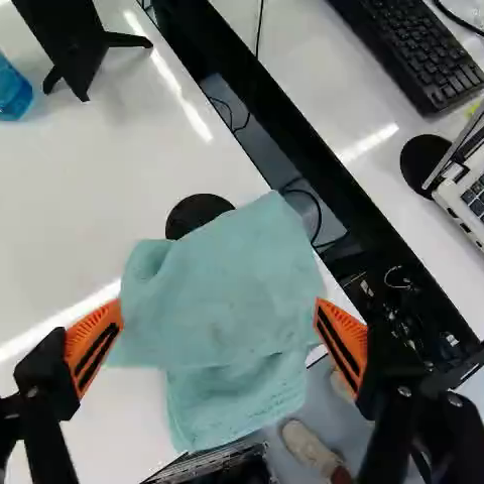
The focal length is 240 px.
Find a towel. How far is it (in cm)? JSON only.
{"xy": [230, 293], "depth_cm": 23.5}
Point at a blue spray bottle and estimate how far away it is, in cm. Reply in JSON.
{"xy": [0, 86], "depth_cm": 26.4}
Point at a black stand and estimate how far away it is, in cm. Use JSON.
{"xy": [75, 40], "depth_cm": 22.3}
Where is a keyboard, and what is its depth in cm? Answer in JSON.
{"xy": [416, 50], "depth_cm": 29.7}
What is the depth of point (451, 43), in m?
0.30
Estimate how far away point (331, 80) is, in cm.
31.5
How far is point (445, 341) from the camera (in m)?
0.83
